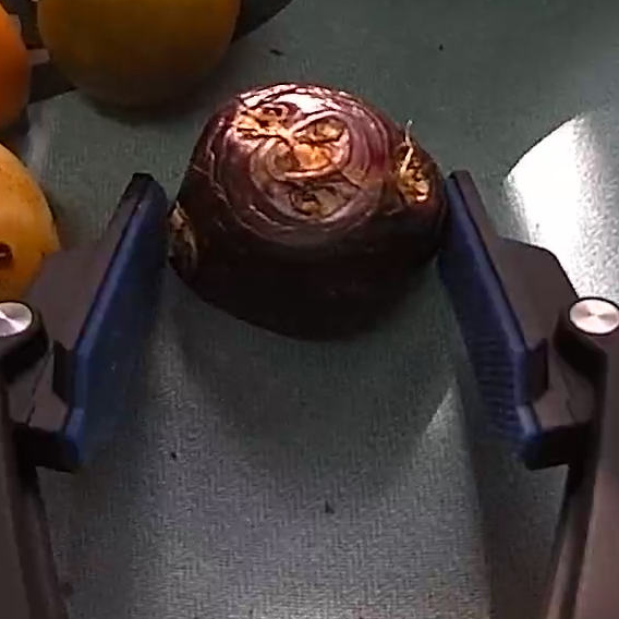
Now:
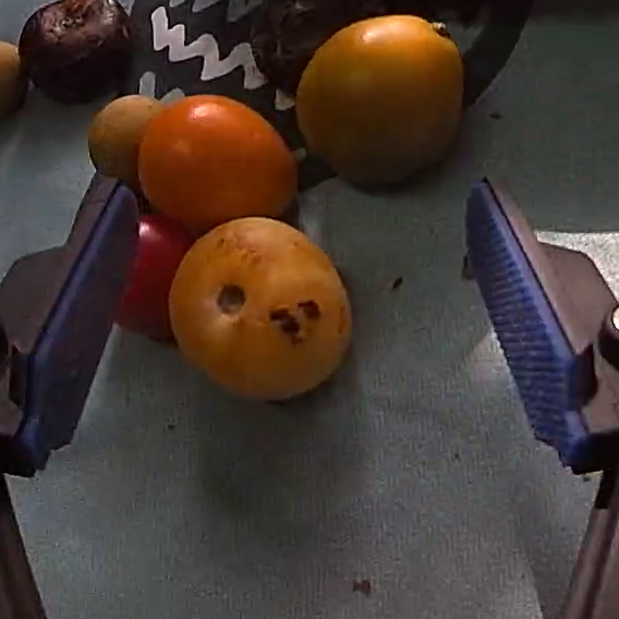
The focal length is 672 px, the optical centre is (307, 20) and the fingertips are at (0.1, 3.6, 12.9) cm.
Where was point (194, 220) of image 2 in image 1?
out of view
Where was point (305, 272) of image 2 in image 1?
[2, 207]
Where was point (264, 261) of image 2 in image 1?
out of view
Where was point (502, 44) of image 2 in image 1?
out of view
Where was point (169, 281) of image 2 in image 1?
out of view
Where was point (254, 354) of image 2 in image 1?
out of view
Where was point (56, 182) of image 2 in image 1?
out of view
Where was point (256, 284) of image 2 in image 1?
out of view
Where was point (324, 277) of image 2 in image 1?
[26, 214]
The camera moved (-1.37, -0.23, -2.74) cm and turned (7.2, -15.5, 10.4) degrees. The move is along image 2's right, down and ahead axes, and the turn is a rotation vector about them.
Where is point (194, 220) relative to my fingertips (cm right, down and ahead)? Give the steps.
In image 1: out of view, so can't triangulate
Depth ~ 15.3 cm
Right of the camera ~ -2.7 cm
Down from the camera ~ 4.8 cm
From the fingertips = (right, down, depth) - fingertips = (-2.7, 4.8, 15.3) - (0.1, 3.6, 12.9) = (-2.8, 1.2, 2.4) cm
Is that point where the fingertips would close? no
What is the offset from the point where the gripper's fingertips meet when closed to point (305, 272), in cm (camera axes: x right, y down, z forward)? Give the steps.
In image 1: (2, 207)
Lens distortion: too large to triangulate
Depth ~ 12.5 cm
Right of the camera ~ 0.0 cm
Down from the camera ~ 5.0 cm
From the fingertips = (right, down, depth) - fingertips = (0.0, 5.0, 12.5) - (0.1, 3.6, 12.9) = (-0.1, 1.4, -0.4) cm
Is that point where the fingertips would close? maybe
